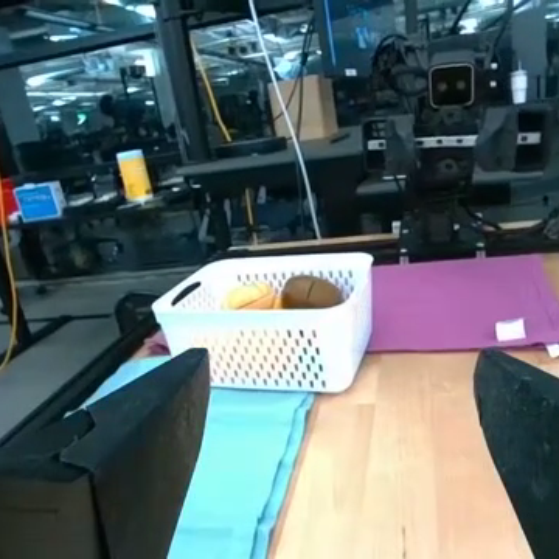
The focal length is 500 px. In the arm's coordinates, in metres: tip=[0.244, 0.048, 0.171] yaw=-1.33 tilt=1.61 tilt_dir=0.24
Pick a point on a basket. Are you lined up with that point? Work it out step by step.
Basket: pixel (280, 350)
Spot straight below the gripper: below the picture
Error right in the picture ≈ -0.047 m
Error up in the picture ≈ 0.296 m
Picture right, in the arm's axes = (cos(yaw), sin(yaw)) = (cos(-1.33), sin(-1.33)) = (0.238, -0.971)
Picture up, in the arm's axes = (-sin(yaw), cos(yaw)) = (0.971, 0.238)
Move = error right * picture right + error up * picture up = -0.047 * (0.238, -0.971) + 0.296 * (0.971, 0.238) = (0.276, 0.116) m
New position = tip + move = (0.244, 0.048) + (0.276, 0.116) = (0.520, 0.164) m
Length of the move = sqrt(0.276^2 + 0.116^2) = 0.299 m
Lined up (within 0.02 m)? 0.299 >= 0.02, so no
